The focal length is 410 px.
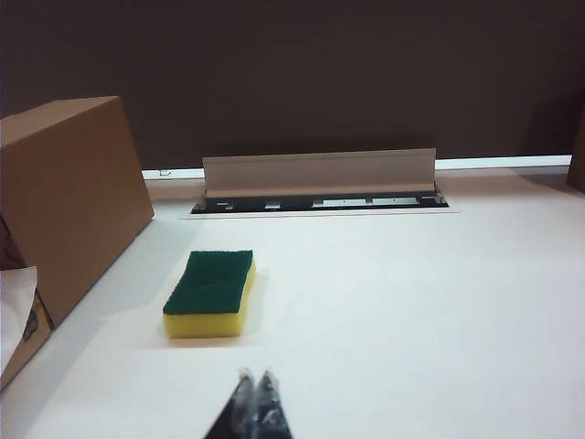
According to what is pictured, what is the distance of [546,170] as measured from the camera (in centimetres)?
68.2

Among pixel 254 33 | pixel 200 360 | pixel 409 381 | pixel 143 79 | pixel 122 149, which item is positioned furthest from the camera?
pixel 143 79

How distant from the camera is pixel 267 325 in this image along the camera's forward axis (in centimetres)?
39.1

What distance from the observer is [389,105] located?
0.649 meters

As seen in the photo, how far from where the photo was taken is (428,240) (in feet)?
1.679

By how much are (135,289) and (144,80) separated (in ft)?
1.176

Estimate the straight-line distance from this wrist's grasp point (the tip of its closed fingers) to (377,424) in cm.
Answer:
23.5

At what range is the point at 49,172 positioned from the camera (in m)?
0.397

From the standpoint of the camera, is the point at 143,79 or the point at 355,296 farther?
the point at 143,79

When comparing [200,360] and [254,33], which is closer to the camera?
[200,360]

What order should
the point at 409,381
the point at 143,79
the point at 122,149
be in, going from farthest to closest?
the point at 143,79 → the point at 122,149 → the point at 409,381

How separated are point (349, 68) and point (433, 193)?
0.227 m

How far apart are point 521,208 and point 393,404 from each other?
0.382 meters

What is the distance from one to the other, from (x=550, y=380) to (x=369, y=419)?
0.144 m

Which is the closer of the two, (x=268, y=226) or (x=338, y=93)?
(x=268, y=226)

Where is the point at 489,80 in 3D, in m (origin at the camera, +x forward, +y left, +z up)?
(0.622, -0.285, 0.204)

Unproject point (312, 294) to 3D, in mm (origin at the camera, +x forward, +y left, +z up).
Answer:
(428, -15, -79)

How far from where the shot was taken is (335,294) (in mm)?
426

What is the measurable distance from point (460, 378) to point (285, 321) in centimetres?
15.7

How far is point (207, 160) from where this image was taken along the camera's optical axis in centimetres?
67.8

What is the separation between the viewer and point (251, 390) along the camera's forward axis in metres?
0.327

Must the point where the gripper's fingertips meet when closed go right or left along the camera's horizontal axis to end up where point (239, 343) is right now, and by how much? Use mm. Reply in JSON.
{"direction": "left", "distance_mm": 44}

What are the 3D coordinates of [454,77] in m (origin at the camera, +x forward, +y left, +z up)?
(0.622, -0.234, 0.210)

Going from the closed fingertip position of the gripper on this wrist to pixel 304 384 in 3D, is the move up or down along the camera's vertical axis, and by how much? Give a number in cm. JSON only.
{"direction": "down", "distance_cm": 9.4}

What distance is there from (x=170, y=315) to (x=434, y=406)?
0.229 metres

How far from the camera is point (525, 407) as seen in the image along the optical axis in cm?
29.9

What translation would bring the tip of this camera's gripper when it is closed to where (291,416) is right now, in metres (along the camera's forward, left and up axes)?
(0.208, -0.004, -0.107)
